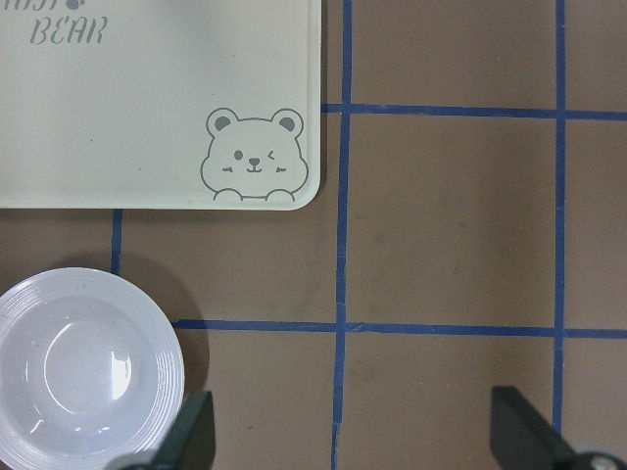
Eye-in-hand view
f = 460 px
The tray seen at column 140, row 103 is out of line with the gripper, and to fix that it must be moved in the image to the right.
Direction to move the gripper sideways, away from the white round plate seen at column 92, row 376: right.
